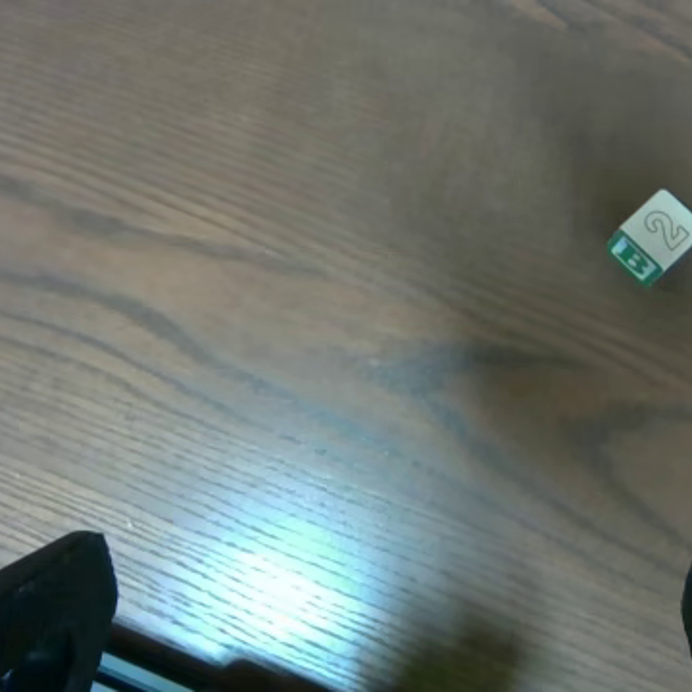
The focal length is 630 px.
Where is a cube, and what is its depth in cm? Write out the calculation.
Location: (664, 229)
Edge pixels: (634, 216), (677, 259)
Size in the image = √((677 - 634)² + (259 - 216)²) = 61 px
Physical size ≈ 2.9 cm
Distance from the camera = focal length · physical size / size in the image = 630 · 2.9 / 61 = 30.0 cm
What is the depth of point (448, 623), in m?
0.299
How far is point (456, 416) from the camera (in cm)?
31.6
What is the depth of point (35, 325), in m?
0.338
